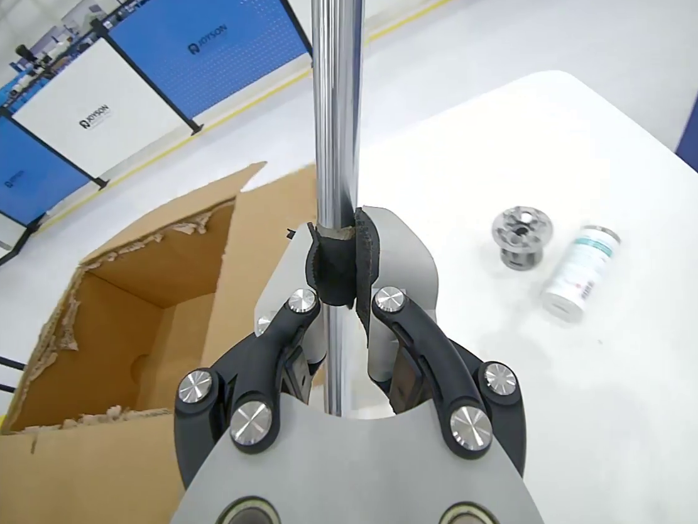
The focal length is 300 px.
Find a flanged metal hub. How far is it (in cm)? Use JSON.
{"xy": [523, 237], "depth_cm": 29.8}
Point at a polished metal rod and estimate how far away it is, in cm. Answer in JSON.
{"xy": [338, 85], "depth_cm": 10.4}
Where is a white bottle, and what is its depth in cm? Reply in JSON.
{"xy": [580, 273], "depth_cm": 27.1}
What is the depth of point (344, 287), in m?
0.123
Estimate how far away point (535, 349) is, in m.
0.283
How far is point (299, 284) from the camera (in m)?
0.098
